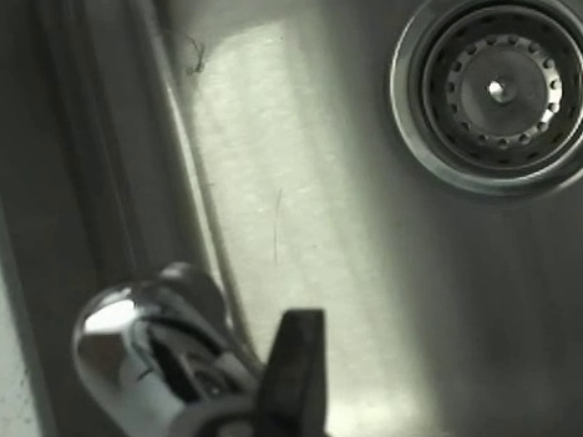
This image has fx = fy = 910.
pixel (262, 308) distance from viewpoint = 46.6 cm.
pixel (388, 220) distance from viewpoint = 45.9 cm.
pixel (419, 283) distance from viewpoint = 45.7 cm.
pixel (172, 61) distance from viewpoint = 46.0 cm.
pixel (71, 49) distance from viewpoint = 43.5 cm.
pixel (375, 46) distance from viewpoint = 45.5 cm.
